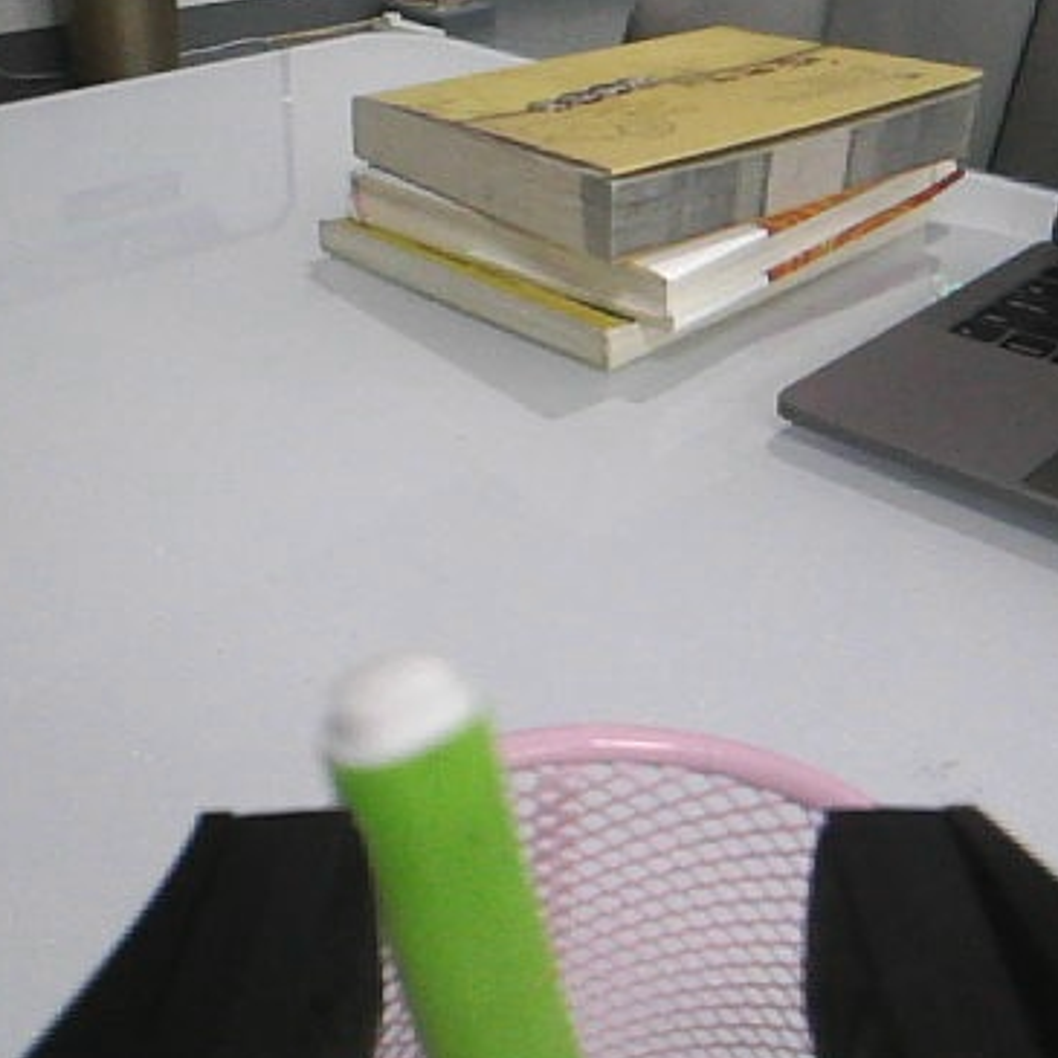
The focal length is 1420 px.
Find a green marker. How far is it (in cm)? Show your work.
Position in the image: (413, 760)
Opposite edges: (407, 989), (547, 943)
Size in the image = √((547 - 407)² + (989 - 943)²) = 147 px
Actual size ≈ 1.2 cm
Distance = focal length · actual size / size in the image = 1420 · 1.2 / 147 = 11.6 cm
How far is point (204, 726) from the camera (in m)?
0.324
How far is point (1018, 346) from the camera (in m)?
0.494
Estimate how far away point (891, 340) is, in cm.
49.6
